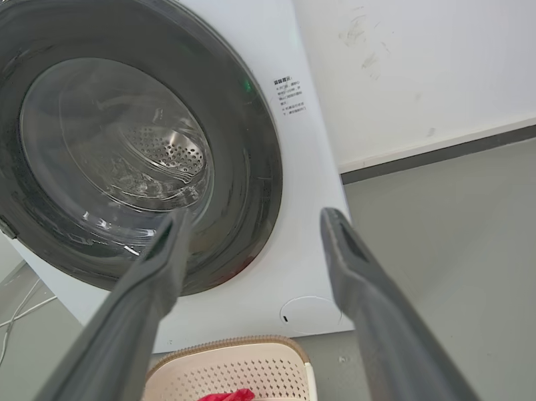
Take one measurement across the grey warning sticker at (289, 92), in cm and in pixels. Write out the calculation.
True size ≈ 4.5 cm
Endpoints: (285, 76), (294, 112)
Size in the image = √((294 - 285)² + (112 - 76)²) = 37 px
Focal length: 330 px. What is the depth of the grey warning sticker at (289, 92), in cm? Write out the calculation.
Depth = focal length · true size / size in the image = 330 · 4.5 / 37 = 40.1 cm
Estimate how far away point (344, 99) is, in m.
0.99
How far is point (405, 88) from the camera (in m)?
0.95
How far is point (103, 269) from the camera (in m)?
0.58
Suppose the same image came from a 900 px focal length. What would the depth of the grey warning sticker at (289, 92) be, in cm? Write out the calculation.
Depth = focal length · true size / size in the image = 900 · 4.5 / 37 = 109.5 cm
